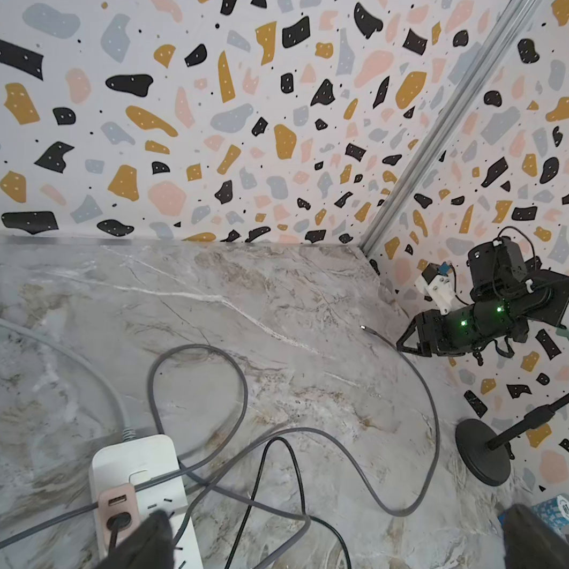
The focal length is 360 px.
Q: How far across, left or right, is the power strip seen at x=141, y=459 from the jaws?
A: 19.5 cm to the left
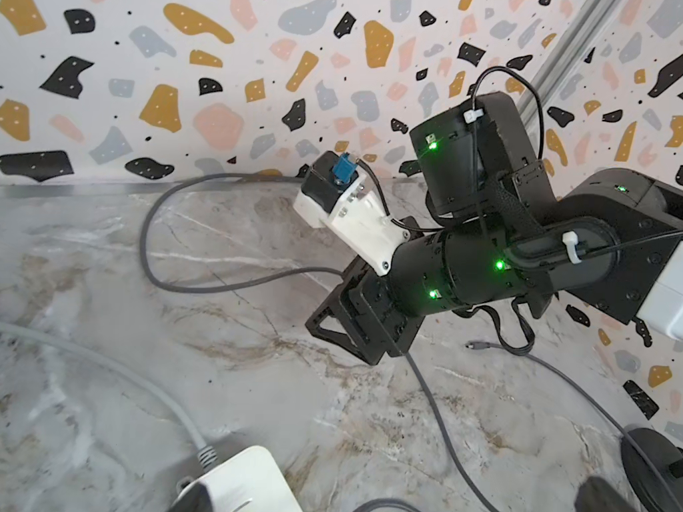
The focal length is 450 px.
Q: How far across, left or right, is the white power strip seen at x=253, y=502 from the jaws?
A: 10.2 cm to the left
